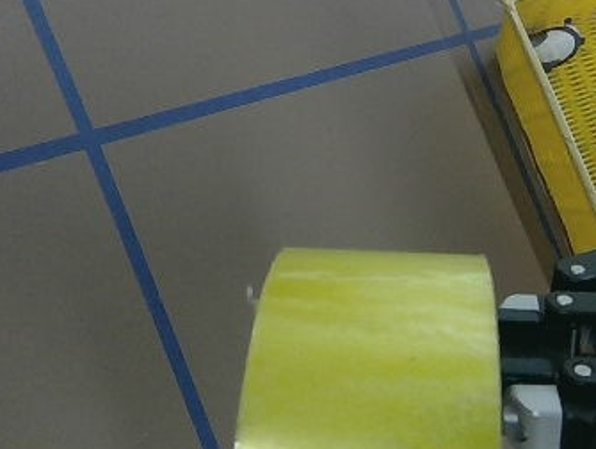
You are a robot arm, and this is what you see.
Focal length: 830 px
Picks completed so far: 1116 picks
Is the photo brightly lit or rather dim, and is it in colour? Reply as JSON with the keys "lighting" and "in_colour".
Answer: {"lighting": "rather dim", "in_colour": true}
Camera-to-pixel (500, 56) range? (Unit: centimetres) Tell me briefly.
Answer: Pixel (500, 56) sits about 73.3 centimeters away.
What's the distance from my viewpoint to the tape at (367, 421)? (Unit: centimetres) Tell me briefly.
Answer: I'd say 17.1 centimeters.
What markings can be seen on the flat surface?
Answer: Straight blue lines cross each other on it, forming a grid.
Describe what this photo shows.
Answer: A shiny yellow roll, which looks like packing tape, is at the bottom of the view beside black and grey gripper parts. Behind it is a flat brownish surface crossed by blue lines. Part of a yellow basket shows at the upper right.
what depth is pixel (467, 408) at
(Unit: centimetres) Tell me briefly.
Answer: The depth is 17.2 centimeters.
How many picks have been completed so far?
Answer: So far, 1116 picks have been completed.
